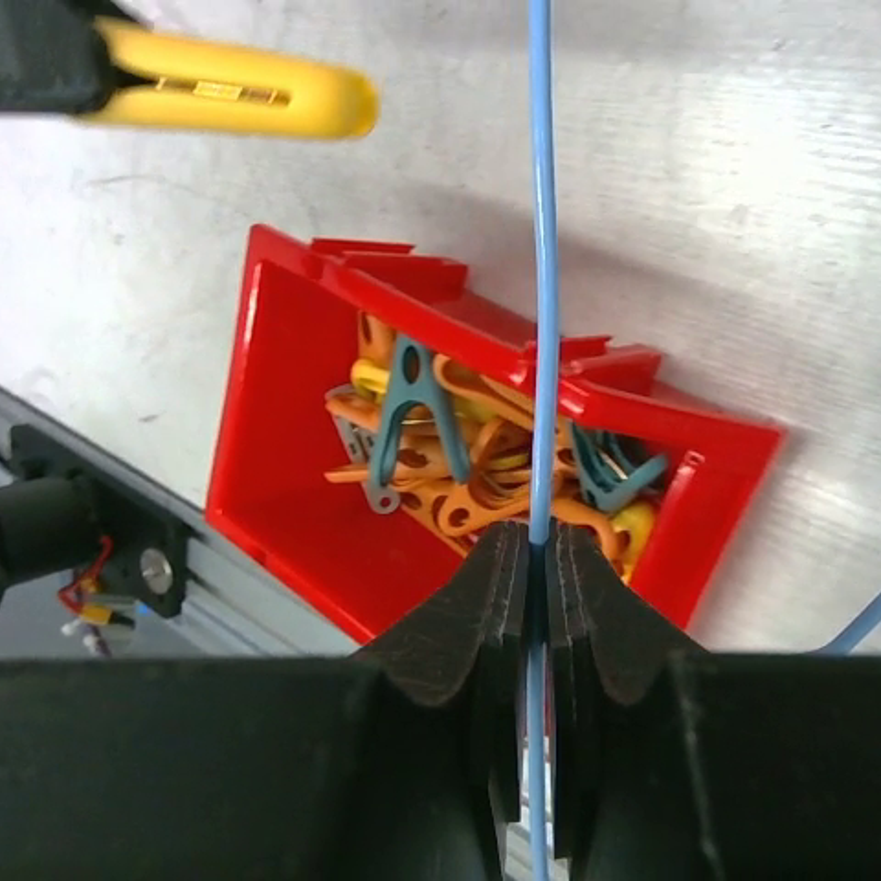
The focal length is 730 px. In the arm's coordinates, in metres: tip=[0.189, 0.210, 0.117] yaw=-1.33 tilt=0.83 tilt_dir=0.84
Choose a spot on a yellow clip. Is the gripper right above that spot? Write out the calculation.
Yellow clip: at (189, 83)
Spot straight below the gripper: (660, 459)
Error right in the image ≈ -0.044 m
Error up in the image ≈ 0.083 m
Image right, in the arm's axes = (cos(yaw), sin(yaw)) = (cos(-1.33), sin(-1.33)) = (0.238, -0.971)
Image up, in the arm's axes = (-sin(yaw), cos(yaw)) = (0.971, 0.238)
Move = error right · image right + error up · image up = -0.044 · (0.238, -0.971) + 0.083 · (0.971, 0.238) = (0.070, 0.062) m
New position = tip + move = (0.189, 0.210) + (0.070, 0.062) = (0.259, 0.272) m
Distance to move = √(0.070² + 0.062²) = 0.094 m
Lined up (within 0.02 m)? 0.094 ≥ 0.02, so no
